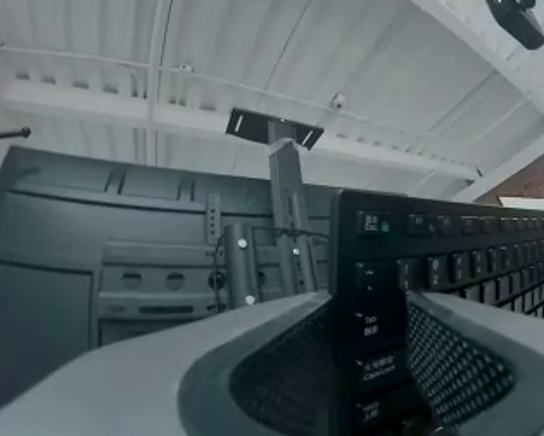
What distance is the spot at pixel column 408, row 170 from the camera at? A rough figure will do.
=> Looks like 274 cm.
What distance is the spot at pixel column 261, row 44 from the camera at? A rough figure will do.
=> Looks like 150 cm.
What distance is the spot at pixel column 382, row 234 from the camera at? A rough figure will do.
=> Looks like 11 cm.
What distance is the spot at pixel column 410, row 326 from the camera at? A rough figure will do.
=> Looks like 11 cm.
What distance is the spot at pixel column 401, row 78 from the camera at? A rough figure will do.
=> Looks like 170 cm.
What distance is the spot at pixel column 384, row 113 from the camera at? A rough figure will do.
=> Looks like 207 cm.
